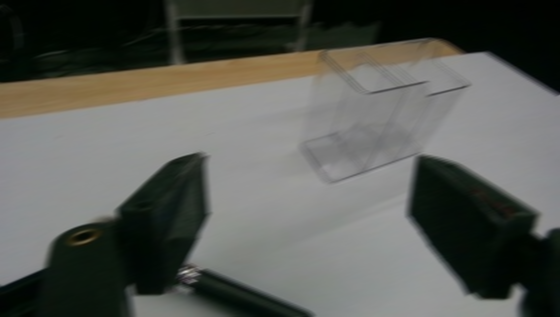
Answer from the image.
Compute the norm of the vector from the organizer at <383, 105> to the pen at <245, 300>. approx. 164 mm
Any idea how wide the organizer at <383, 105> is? approx. 146 mm
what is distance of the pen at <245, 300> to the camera approx. 176 mm
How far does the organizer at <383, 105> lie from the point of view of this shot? approx. 211 mm
